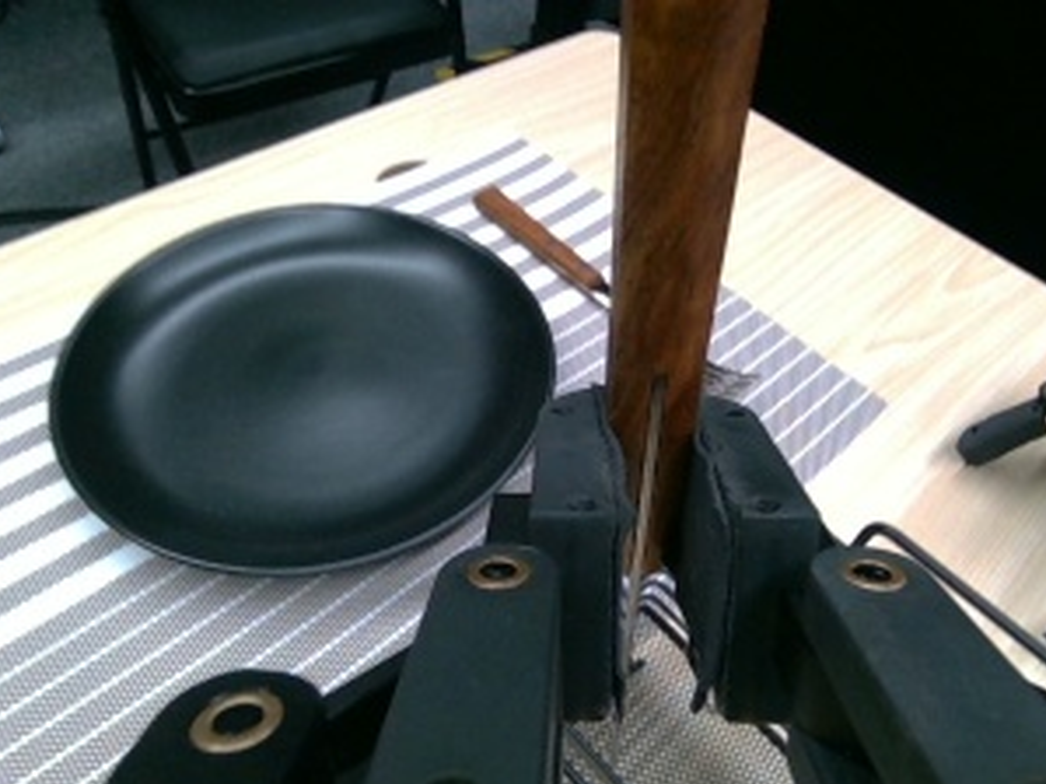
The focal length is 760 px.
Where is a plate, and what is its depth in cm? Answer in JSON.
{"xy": [306, 379], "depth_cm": 35.0}
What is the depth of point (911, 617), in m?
0.065
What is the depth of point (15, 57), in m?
1.548
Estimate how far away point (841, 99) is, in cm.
71.5
